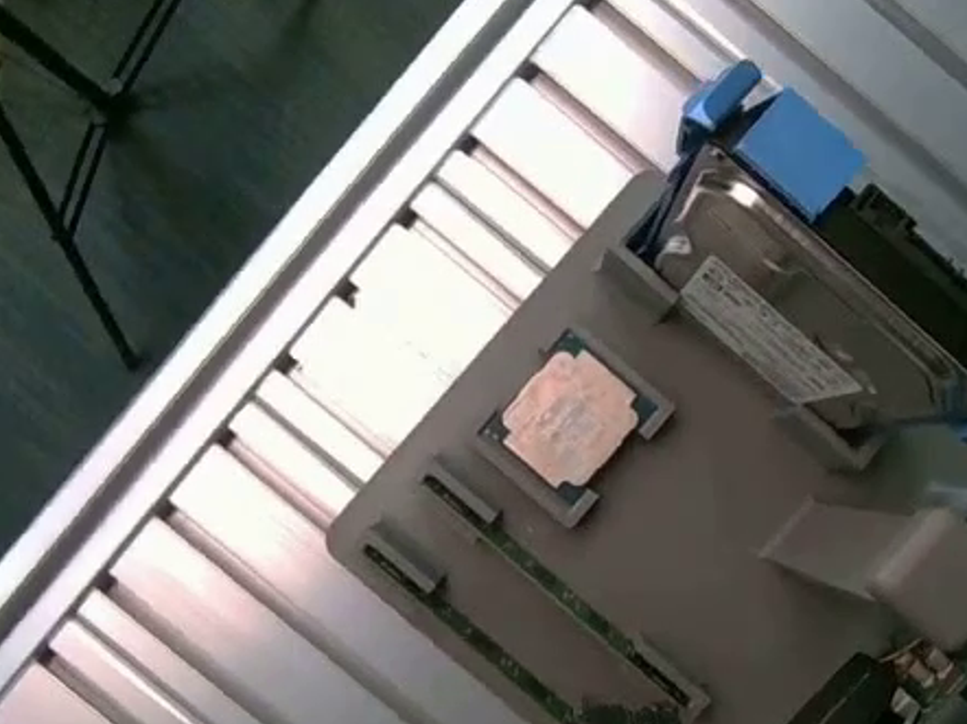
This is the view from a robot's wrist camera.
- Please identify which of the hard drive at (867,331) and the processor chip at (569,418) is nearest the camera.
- The hard drive.
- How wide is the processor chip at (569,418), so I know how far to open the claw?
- 0.044 metres.
